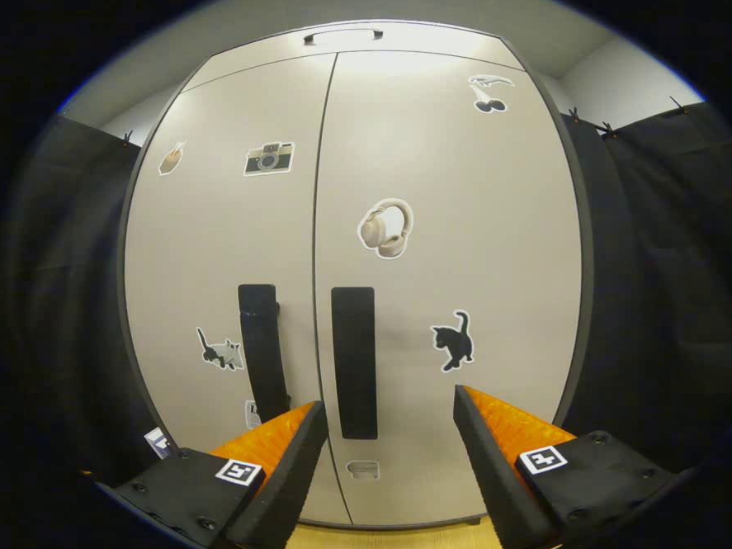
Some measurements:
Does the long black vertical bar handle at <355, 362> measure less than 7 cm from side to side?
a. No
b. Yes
b
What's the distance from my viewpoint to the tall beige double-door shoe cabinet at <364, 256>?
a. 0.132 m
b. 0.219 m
b
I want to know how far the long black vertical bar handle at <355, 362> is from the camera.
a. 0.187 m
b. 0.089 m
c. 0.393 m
a
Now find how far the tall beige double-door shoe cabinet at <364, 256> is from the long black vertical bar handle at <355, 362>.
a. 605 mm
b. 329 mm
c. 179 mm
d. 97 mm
d
